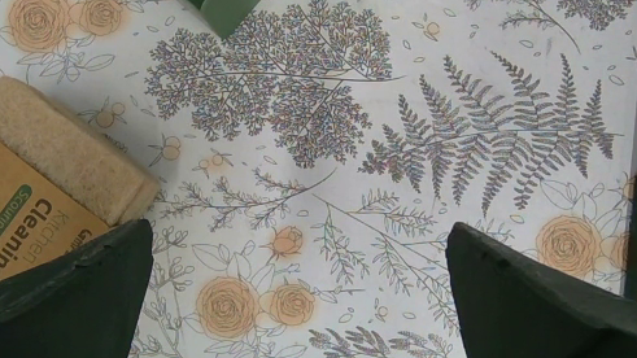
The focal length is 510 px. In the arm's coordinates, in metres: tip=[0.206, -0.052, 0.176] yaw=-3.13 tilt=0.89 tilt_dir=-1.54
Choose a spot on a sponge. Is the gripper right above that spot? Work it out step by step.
Sponge: at (36, 129)
Going straight down, the gripper lands at: (306, 204)
Offset right in the image ≈ -0.146 m
Offset up in the image ≈ 0.042 m
Image right, in the arm's axes = (cos(yaw), sin(yaw)) = (cos(-3.13), sin(-3.13)) = (-1.000, -0.012)
Image up, in the arm's axes = (-sin(yaw), cos(yaw)) = (0.012, -1.000)
Move = offset right × image right + offset up × image up = -0.146 × (-1.000, -0.012) + 0.042 × (0.012, -1.000) = (0.147, -0.040) m
Goal = tip + move = (0.206, -0.052) + (0.147, -0.040) = (0.353, -0.092) m
Distance to move = √(0.147² + (-0.040)²) = 0.152 m
Lined up (within 0.02 m)? 0.152 ≥ 0.02, so no
